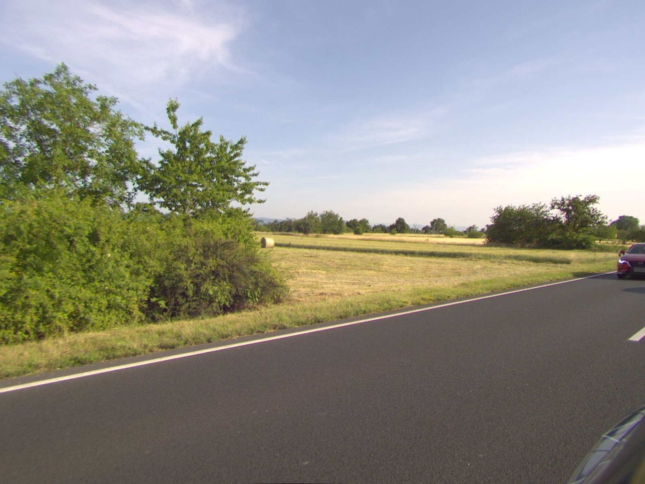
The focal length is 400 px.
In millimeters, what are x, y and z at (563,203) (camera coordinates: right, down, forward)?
(38852, -6080, 67684)

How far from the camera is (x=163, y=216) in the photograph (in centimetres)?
1501

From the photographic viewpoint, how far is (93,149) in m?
15.3

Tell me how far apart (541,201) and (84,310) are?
77123 millimetres

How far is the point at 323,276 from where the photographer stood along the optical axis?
2122 cm

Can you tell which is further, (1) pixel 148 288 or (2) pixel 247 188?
(2) pixel 247 188

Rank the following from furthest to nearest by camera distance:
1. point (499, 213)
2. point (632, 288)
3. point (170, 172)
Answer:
point (499, 213)
point (170, 172)
point (632, 288)

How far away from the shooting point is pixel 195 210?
15694 mm

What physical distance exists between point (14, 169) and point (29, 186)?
87.3 inches

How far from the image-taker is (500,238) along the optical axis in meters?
75.7

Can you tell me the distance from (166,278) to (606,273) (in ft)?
67.4

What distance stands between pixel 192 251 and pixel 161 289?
1.05m

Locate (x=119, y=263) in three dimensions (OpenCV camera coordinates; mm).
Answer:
(-4057, 427, 7738)

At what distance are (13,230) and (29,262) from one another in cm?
62

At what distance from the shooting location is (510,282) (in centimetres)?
1430

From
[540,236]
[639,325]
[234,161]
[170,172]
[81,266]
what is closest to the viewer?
[81,266]

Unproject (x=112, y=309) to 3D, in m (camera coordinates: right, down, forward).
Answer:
(-4.28, 1.33, 7.87)

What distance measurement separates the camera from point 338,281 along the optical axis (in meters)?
19.0

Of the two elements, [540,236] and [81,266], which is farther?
[540,236]

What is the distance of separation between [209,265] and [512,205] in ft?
248

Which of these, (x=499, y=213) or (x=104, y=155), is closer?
(x=104, y=155)

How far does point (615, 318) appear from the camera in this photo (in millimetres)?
8162

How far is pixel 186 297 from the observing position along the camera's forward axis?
853cm
